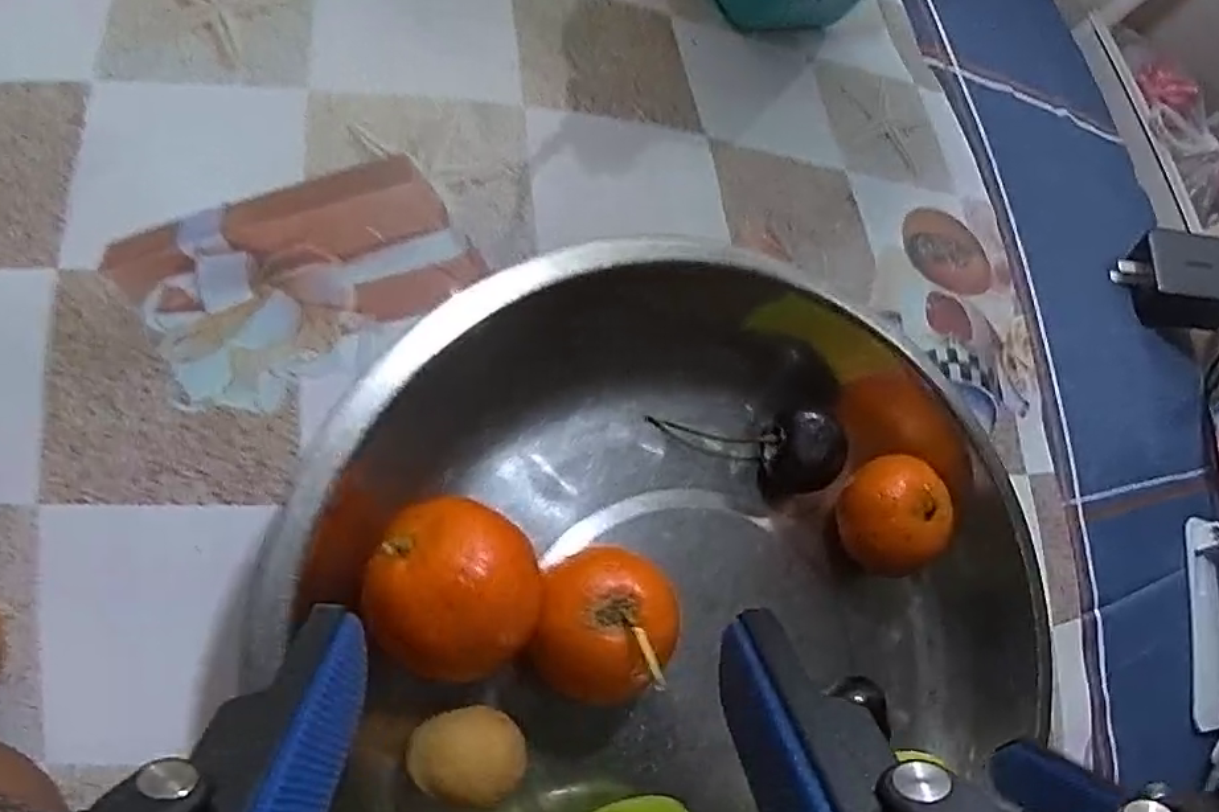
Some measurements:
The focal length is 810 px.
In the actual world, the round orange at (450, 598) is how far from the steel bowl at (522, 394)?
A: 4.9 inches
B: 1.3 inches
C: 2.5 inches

C

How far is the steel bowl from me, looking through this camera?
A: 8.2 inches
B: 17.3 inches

A

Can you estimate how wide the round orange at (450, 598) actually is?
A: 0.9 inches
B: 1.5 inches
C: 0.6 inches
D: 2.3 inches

B

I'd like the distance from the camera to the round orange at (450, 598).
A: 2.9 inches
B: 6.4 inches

B

